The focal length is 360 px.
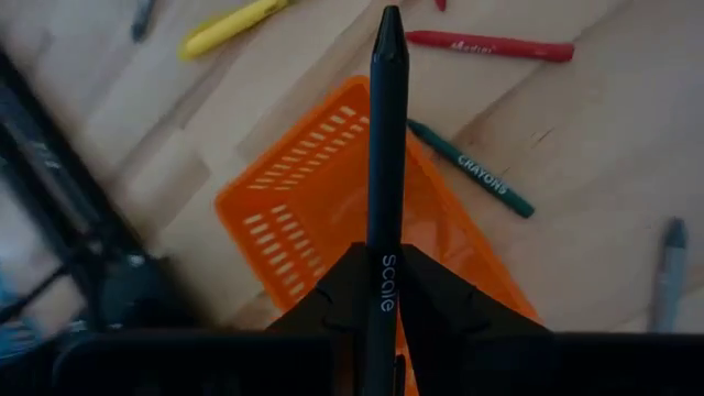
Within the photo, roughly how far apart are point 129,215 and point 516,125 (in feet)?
1.012

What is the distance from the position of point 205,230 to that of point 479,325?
0.850ft

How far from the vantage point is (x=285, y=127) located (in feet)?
0.795

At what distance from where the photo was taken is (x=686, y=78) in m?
0.169

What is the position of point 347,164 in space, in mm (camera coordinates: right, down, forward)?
(-5, -23, 229)

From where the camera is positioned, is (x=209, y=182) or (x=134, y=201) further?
(x=134, y=201)

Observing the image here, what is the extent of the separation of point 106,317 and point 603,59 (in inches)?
15.05

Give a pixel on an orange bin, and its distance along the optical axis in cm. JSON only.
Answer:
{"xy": [303, 220], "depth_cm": 24.4}

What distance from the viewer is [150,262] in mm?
278

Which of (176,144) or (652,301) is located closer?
(652,301)

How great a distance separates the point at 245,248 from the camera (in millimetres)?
201

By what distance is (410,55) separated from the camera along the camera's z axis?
208 millimetres

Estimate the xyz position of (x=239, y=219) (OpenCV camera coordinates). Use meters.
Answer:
(-0.067, 0.011, 0.206)

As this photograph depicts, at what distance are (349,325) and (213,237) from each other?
0.242 meters

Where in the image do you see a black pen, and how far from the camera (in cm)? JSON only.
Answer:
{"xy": [386, 132], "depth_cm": 8.6}

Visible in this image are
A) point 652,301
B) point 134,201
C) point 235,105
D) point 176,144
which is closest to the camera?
point 652,301

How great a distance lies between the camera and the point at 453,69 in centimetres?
20.2

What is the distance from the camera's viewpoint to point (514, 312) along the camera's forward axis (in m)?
0.065

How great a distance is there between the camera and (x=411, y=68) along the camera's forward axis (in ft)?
0.686
